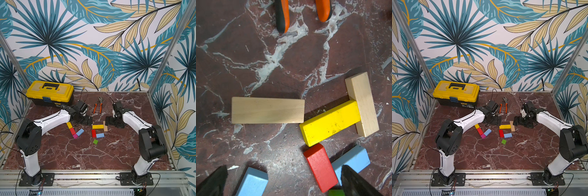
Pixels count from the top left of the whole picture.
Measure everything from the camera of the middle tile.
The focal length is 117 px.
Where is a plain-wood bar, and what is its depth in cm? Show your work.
Position in the image: (268, 110)
Opposite edges: (231, 110), (304, 111)
Apparent size = sqrt((304 - 231)^2 + (111 - 110)^2) = 73 px
Real size ≈ 9.0 cm
Distance from the camera = focal length * real size / apparent size = 117 * 9.0 / 73 = 14.4 cm
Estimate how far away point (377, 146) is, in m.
0.21
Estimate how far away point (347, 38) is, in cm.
17.8
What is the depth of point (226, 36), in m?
0.14
